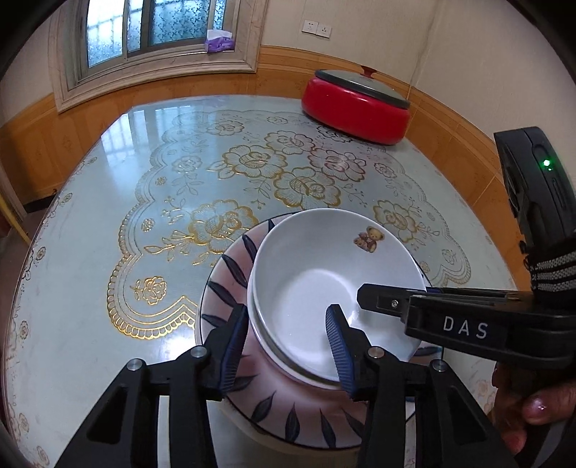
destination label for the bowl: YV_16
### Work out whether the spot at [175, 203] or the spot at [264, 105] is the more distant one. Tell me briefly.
That would be the spot at [264, 105].

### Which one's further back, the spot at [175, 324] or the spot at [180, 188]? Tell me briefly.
It would be the spot at [180, 188].

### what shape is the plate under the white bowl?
round

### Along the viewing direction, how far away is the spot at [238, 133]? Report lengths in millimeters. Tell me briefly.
The spot at [238, 133] sits about 454 millimeters away.

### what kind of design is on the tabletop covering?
it has gold-brown flowers with lacy, curling borders.

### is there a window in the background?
yes, there's a window at the top left.

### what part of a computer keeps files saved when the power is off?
the storage drive, like an ssd or hard disk

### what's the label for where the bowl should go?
YV_16

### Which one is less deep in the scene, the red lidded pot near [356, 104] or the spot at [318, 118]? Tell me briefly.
That's the red lidded pot near [356, 104].

